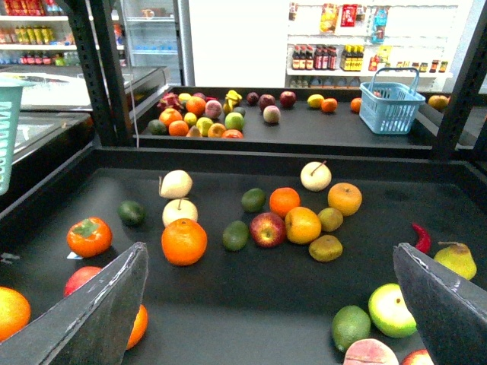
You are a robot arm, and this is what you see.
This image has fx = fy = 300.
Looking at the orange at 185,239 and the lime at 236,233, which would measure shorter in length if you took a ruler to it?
The lime.
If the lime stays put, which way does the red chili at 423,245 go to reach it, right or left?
Left.
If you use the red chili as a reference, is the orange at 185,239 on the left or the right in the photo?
Left.
